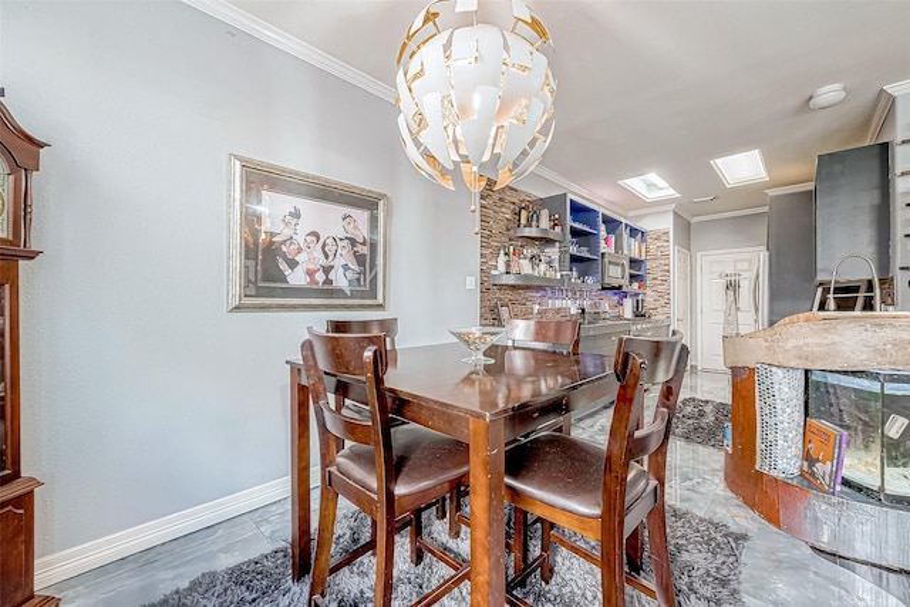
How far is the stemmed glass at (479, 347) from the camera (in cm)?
152.6
